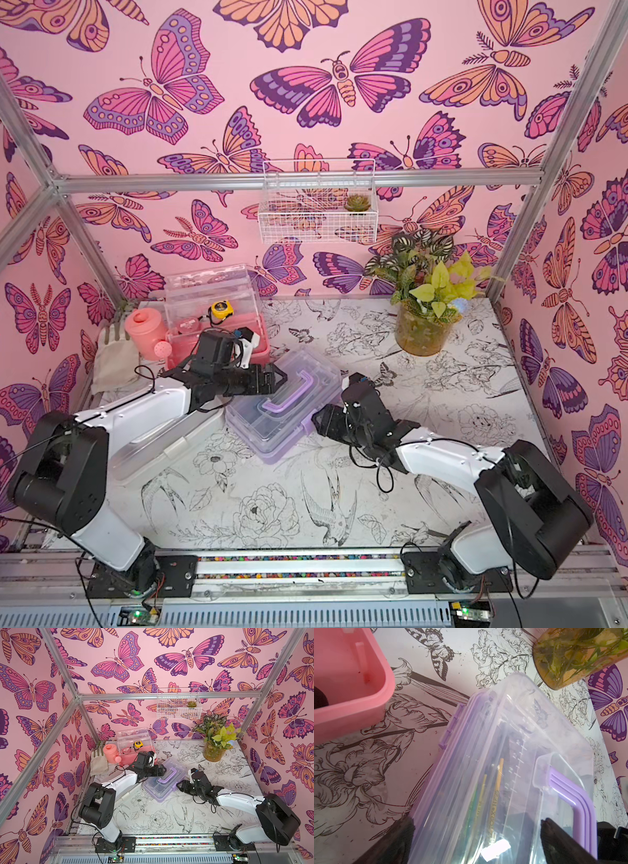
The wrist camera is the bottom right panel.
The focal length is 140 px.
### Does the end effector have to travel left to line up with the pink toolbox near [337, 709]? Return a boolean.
True

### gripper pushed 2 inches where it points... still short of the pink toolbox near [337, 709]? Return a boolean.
False

